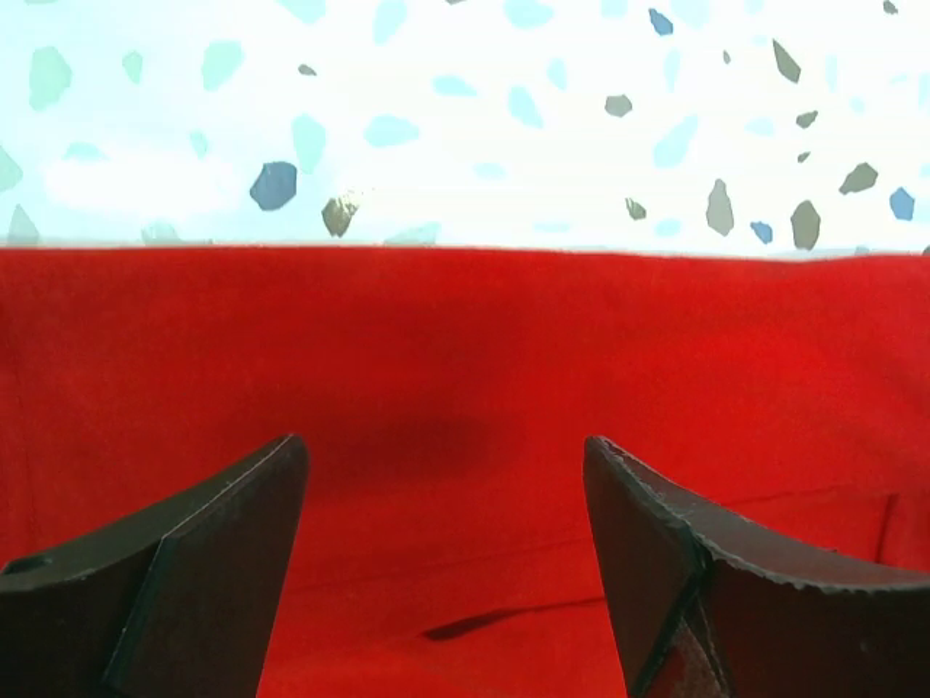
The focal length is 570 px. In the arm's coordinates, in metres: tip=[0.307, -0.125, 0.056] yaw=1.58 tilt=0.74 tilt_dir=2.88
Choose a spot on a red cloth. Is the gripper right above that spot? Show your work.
Red cloth: at (443, 378)
Where the gripper would land: (419, 412)
Offset right in the picture ≈ 0.008 m
Offset up in the picture ≈ 0.011 m
Picture right, in the arm's axes = (cos(yaw), sin(yaw)) = (cos(1.58), sin(1.58)) = (-0.009, 1.000)
Picture up, in the arm's axes = (-sin(yaw), cos(yaw)) = (-1.000, -0.009)
Move = offset right * picture right + offset up * picture up = 0.008 * (-0.009, 1.000) + 0.011 * (-1.000, -0.009) = (-0.011, 0.008) m
Goal = tip + move = (0.307, -0.125) + (-0.011, 0.008) = (0.296, -0.117) m
Distance to move = sqrt((-0.011)^2 + 0.008^2) = 0.014 m
Lined up (within 0.02 m)? 0.014 < 0.02, so yes
